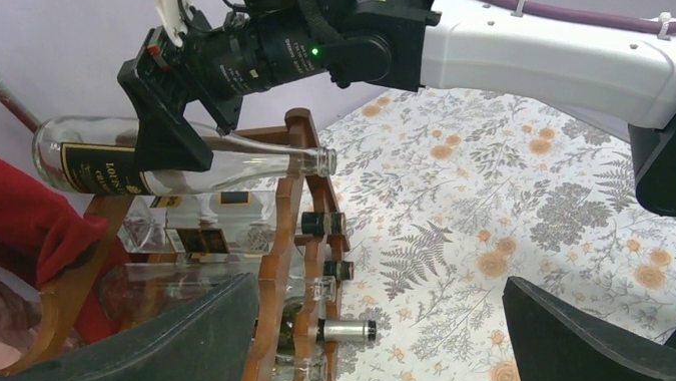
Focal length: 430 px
Relative to my gripper, is the brown wooden wine rack at x=63, y=294 on the left or the right?
1: left
2: right
1
How far must you still advance to be level with the labelled bottle at x=216, y=224?
1: 5.4 in
2: 10.2 in
3: 1.5 in
4: 2.8 in
2
How far is the labelled bottle at x=216, y=224 displaced sideways from the gripper fingers?
1: 8.2 in to the right
2: 8.2 in to the left
2
